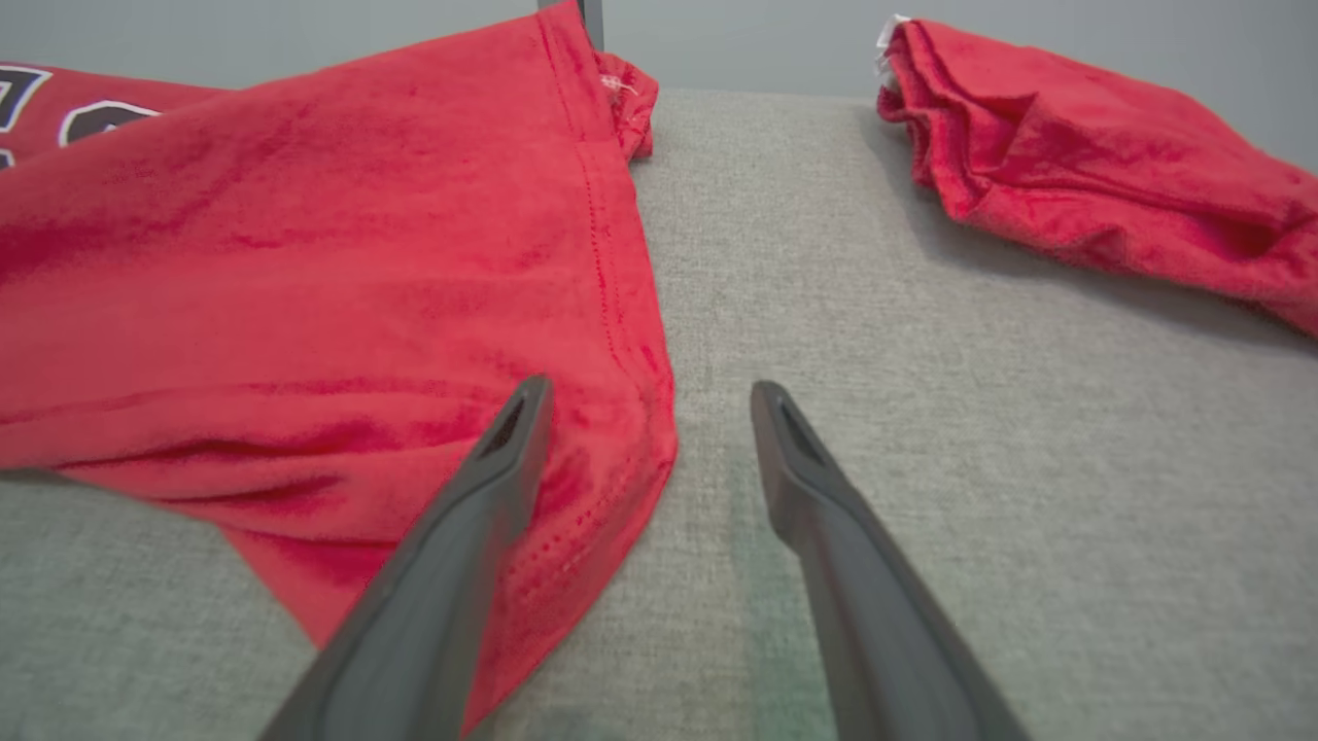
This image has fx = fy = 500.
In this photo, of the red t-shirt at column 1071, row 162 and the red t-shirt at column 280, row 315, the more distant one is the red t-shirt at column 1071, row 162.
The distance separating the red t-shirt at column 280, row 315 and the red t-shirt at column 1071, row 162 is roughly 224 millimeters.
